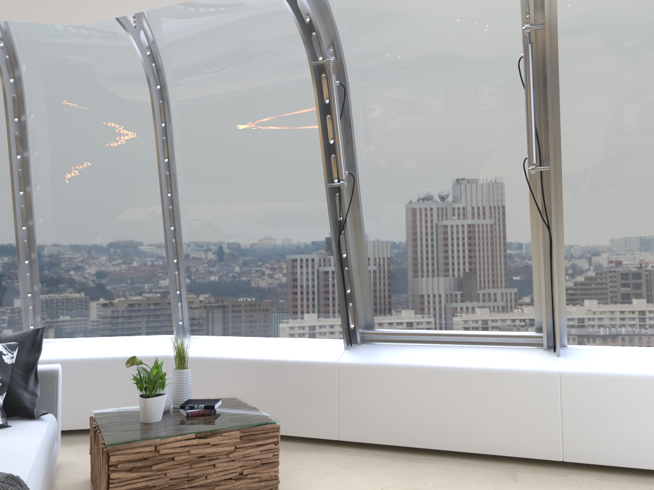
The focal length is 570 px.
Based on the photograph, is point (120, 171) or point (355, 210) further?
point (120, 171)

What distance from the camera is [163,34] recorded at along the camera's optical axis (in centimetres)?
438

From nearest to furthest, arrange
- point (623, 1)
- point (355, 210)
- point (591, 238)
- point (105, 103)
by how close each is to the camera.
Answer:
point (623, 1) → point (591, 238) → point (355, 210) → point (105, 103)

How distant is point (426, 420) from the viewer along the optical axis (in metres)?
3.98

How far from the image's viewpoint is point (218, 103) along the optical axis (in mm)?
4660

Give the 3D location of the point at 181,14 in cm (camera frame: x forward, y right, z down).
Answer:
(416, -107, -170)

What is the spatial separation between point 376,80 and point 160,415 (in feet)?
8.96

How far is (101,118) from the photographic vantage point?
188 inches

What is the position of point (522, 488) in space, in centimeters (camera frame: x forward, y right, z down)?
(335, 116, 144)

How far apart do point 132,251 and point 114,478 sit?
2533mm

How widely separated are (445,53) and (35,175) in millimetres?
3472

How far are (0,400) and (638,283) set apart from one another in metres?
4.12

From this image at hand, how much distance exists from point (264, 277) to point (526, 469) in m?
2.51

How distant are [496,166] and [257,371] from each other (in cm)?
239

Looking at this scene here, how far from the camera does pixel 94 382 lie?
4.68 m

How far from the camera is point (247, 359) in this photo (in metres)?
4.52

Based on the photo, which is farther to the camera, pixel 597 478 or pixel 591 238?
pixel 591 238

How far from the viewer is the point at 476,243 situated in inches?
166

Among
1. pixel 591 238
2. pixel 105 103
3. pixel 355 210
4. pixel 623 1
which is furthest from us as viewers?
pixel 105 103

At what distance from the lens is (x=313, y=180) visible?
454cm

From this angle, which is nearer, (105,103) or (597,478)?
(597,478)

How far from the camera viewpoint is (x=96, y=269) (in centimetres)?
506

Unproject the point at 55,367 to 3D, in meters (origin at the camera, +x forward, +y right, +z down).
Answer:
(3.86, -1.85, 0.83)
